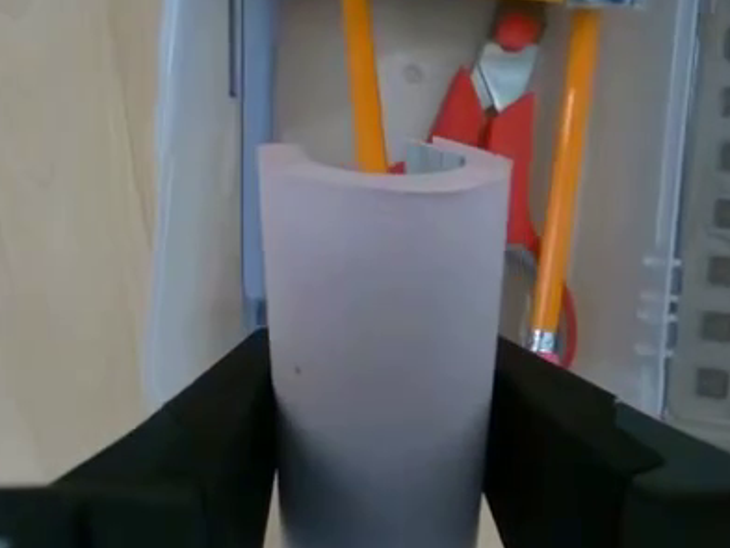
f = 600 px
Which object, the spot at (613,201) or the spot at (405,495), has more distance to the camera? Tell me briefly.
I'd go with the spot at (613,201).
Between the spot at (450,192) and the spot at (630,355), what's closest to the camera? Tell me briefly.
The spot at (450,192) is nearer the lens.
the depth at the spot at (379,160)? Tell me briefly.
I'd say 17 centimeters.
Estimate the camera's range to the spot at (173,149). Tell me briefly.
About 18 centimeters from the camera.
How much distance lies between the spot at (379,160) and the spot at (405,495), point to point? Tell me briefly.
approx 11 centimeters
